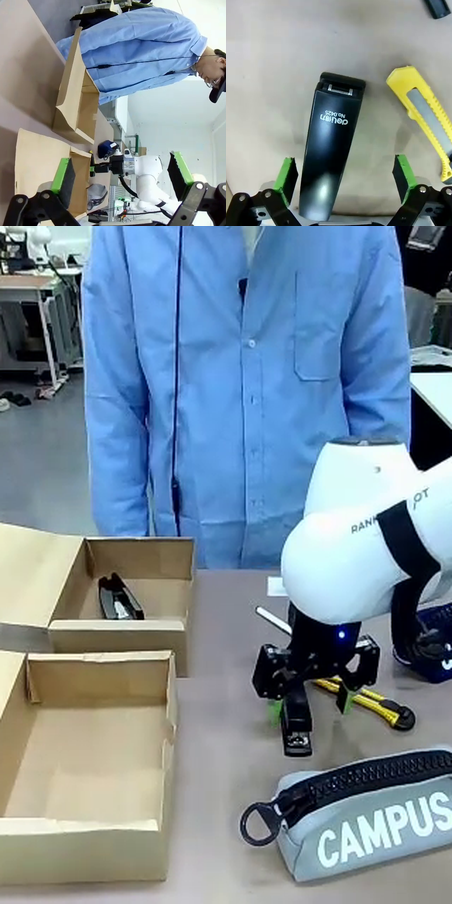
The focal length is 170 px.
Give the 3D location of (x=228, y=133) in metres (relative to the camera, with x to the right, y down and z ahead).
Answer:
(-0.123, 0.023, 0.166)

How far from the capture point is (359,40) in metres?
0.111

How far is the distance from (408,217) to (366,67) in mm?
97

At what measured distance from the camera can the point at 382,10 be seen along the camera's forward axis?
9.9 cm

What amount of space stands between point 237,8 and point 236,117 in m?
0.103

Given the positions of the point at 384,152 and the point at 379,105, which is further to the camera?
the point at 384,152

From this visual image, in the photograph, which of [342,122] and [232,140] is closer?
[342,122]

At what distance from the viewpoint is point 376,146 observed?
14.9 cm

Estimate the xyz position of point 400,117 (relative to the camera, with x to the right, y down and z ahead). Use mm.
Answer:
(49, 4, 134)

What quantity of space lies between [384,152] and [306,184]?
0.245 feet

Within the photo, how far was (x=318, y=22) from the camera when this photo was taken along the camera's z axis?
10.8cm

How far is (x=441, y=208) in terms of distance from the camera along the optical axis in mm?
81

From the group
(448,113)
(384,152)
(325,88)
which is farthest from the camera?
(384,152)

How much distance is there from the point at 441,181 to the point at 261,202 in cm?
18.0

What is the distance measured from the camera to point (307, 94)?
0.440 feet

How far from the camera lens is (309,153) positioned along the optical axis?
0.111 meters

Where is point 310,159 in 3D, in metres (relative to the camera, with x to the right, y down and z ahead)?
(-0.019, 0.031, 0.112)

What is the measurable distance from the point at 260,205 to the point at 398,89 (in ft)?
0.378

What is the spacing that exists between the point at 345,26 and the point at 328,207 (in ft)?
0.443

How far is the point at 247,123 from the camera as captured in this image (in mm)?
155

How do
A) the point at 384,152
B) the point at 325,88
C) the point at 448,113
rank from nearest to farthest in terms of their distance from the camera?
the point at 325,88, the point at 448,113, the point at 384,152

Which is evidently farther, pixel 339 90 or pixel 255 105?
pixel 255 105

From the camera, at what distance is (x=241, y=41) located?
0.387 feet
